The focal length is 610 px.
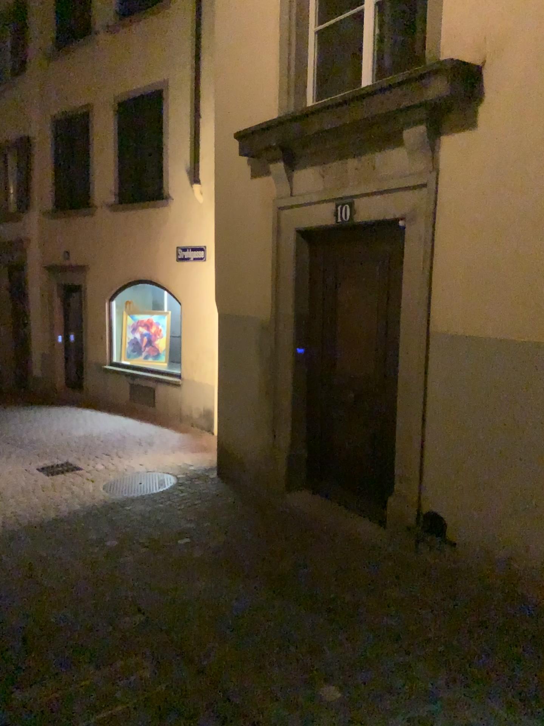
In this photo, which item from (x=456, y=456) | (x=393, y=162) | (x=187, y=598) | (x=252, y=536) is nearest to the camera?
(x=187, y=598)

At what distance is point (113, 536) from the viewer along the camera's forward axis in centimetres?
450

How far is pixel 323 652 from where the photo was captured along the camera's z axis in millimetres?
2928

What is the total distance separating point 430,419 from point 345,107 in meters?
2.20

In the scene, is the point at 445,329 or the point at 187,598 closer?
the point at 187,598

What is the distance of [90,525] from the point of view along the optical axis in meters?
4.71

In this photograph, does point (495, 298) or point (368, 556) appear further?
point (368, 556)

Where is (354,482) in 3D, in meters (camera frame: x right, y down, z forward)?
(0.68, 1.04, 4.96)

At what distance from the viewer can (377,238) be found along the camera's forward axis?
4531 millimetres

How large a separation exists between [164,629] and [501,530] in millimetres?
2025

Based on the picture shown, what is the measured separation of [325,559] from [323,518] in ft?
2.47

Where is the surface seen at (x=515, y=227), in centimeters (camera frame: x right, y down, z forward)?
(138, -72, 341)

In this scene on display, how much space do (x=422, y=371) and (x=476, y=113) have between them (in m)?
1.63

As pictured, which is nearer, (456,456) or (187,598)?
(187,598)

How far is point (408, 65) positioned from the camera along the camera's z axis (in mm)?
4074

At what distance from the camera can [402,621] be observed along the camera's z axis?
10.6 feet

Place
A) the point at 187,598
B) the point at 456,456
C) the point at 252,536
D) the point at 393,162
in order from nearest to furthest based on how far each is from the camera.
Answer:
1. the point at 187,598
2. the point at 456,456
3. the point at 393,162
4. the point at 252,536

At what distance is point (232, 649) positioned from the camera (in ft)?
9.69

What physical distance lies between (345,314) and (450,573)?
2.06 metres

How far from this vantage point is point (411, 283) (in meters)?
4.12

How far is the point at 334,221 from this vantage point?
15.5 ft

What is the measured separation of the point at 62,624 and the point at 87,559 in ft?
2.79

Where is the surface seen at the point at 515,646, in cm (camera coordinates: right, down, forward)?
(119, 142, 295)
